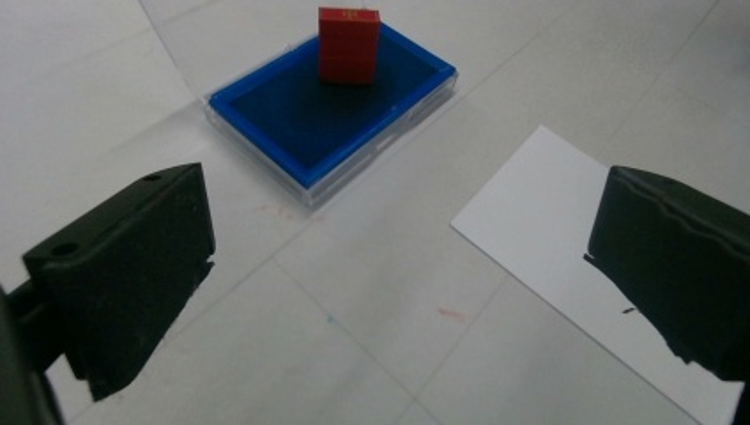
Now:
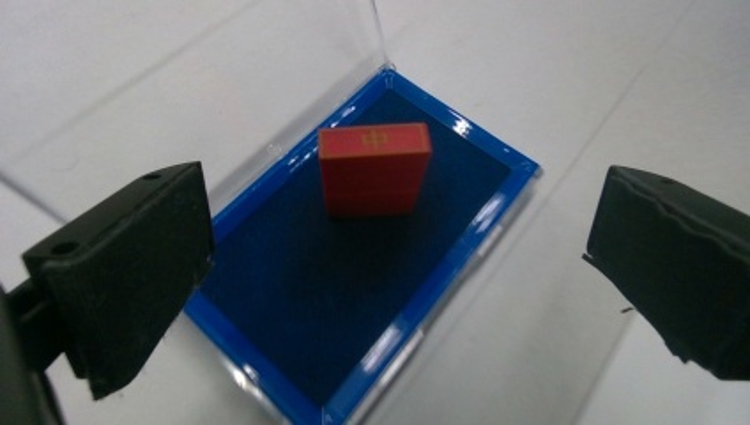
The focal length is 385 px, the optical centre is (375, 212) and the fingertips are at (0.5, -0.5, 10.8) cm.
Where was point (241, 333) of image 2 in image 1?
[262, 132]
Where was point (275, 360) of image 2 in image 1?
[281, 145]
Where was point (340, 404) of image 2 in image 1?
[319, 169]
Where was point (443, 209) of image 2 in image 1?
[391, 87]
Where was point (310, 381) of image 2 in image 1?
[301, 157]
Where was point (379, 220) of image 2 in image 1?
[351, 88]
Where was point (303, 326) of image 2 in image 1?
[300, 132]
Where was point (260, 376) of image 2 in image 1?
[272, 151]
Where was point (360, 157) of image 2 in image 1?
[340, 22]
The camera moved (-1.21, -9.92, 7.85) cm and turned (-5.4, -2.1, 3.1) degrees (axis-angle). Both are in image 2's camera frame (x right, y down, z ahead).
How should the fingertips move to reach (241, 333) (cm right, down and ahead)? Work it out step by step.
In image 1: (262, 132)
Lens distortion: small
Without the rotation = (262, 132) rotated by (5.4, 2.1, -3.1) degrees = (270, 100)
Parallax in y = 100 - 333 = -233 px
Pixels from centre = 100 - 212 = -112 px
Depth = (focal length · move down - pixels from centre · move ahead) / parallax = (385 · (-9.92) - (-112) · 7.85) / (-233) = (-3819.2 - (-879.2)) / (-233) = -2940 / (-233) = 12.6 cm
Right of the camera = (x - centre x) · depth / focal length = (241 - 375) · 12.6 / 385 = -4.4 cm
Down from the camera = (y - centre y) · depth / focal length = (333 - 212) · 12.6 / 385 = 4.0 cm
Offset = (right, down, depth) - fingertips = (-4.4, 4.0, 12.6) - (0.5, -0.5, 10.8) = (-4.9, 4.5, 1.8) cm
Between the fingers? no
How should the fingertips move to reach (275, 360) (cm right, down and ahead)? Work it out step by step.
In image 1: (281, 145)
Lens distortion: small
Without the rotation = (281, 145) rotated by (5.4, 2.1, -3.1) degrees = (290, 113)
Parallax in y = 113 - 360 = -247 px
Pixels from centre = 113 - 212 = -99 px
Depth = (focal length · move down - pixels from centre · move ahead) / parallax = (385 · (-9.92) - (-99) · 7.85) / (-247) = (-3819.2 - (-777.15)) / (-247) = -3042.05 / (-247) = 12.3 cm
Right of the camera = (x - centre x) · depth / focal length = (275 - 375) · 12.3 / 385 = -3.2 cm
Down from the camera = (y - centre y) · depth / focal length = (360 - 212) · 12.3 / 385 = 4.7 cm
Offset = (right, down, depth) - fingertips = (-3.2, 4.7, 12.3) - (0.5, -0.5, 10.8) = (-3.7, 5.2, 1.5) cm
Between the fingers? no
